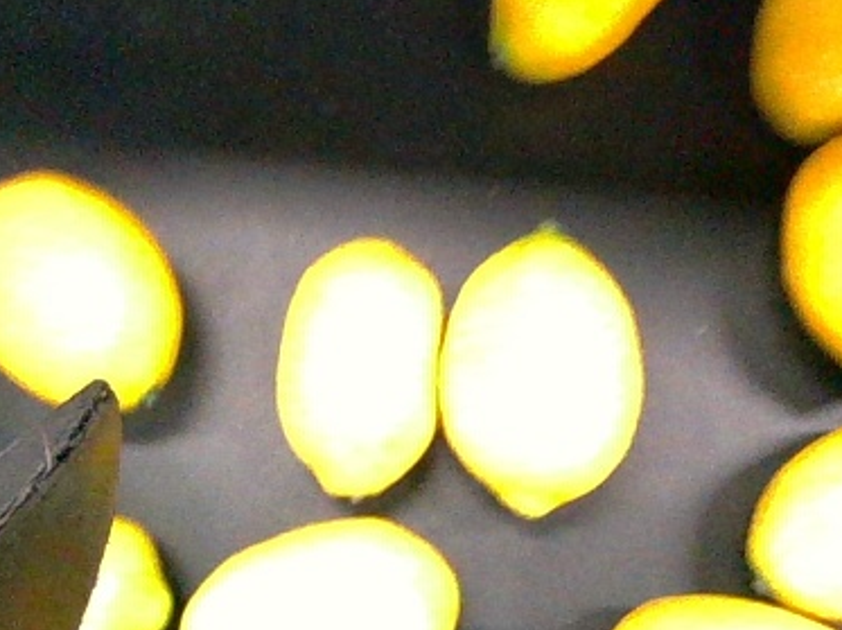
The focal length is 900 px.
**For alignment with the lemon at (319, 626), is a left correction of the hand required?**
yes

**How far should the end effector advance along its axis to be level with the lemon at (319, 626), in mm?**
77 millimeters

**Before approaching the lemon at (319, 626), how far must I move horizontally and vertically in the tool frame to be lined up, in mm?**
left 33 millimeters, then down 144 millimeters

